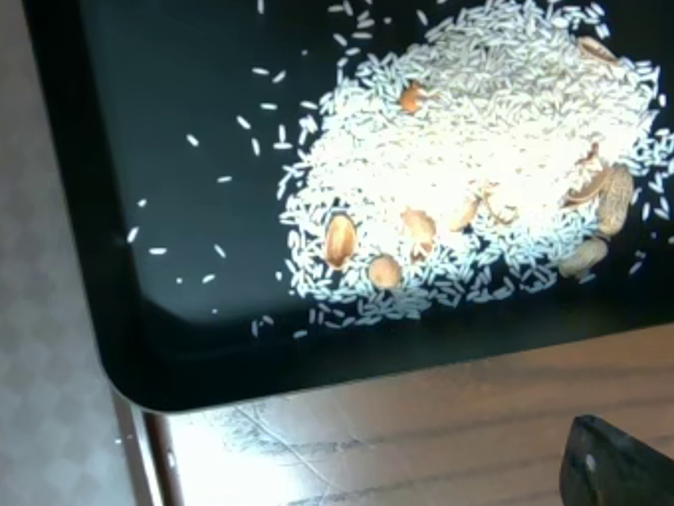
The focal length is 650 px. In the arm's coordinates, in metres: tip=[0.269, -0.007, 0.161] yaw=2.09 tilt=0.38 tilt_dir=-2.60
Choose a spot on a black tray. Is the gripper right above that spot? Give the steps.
Black tray: pixel (82, 185)
Spot straight below the gripper: (268, 304)
Gap right in the image ≈ -0.069 m
Gap up in the image ≈ 0.048 m
Image right, in the arm's axes = (cos(yaw), sin(yaw)) = (cos(2.09), sin(2.09)) = (-0.496, 0.868)
Image up, in the arm's axes = (-sin(yaw), cos(yaw)) = (-0.868, -0.496)
Move = gap right · image right + gap up · image up = -0.069 · (-0.496, 0.868) + 0.048 · (-0.868, -0.496) = (-0.007, -0.084) m
Target = tip + move = (0.269, -0.007) + (-0.007, -0.084) = (0.262, -0.091) m
Distance to move = √((-0.007)² + (-0.084)²) = 0.084 m
Lined up (within 0.02 m)? 0.084 ≥ 0.02, so no
